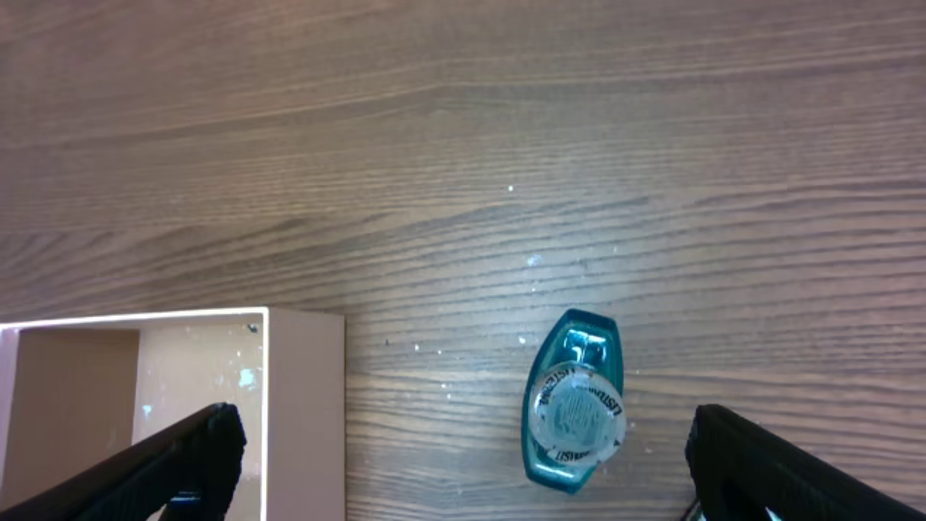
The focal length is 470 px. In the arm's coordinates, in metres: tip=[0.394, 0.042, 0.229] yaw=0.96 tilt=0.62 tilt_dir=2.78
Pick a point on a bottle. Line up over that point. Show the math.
Bottle: at (573, 418)
Where the gripper would land: (519, 365)
Offset right in the image ~ 0.027 m
Offset up in the image ~ -0.011 m
Image right, in the arm's axes = (cos(yaw), sin(yaw)) = (cos(0.96), sin(0.96)) = (0.574, 0.819)
Image up, in the arm's axes = (-sin(yaw), cos(yaw)) = (-0.819, 0.574)
Move = offset right * image right + offset up * image up = 0.027 * (0.574, 0.819) + (-0.011) * (-0.819, 0.574) = (0.025, 0.016) m
Target = tip + move = (0.394, 0.042) + (0.025, 0.016) = (0.419, 0.058) m
Distance to move = sqrt(0.025**2 + 0.016**2) = 0.030 m
Lined up already (within 0.02 m)? 0.030 >= 0.02, so no
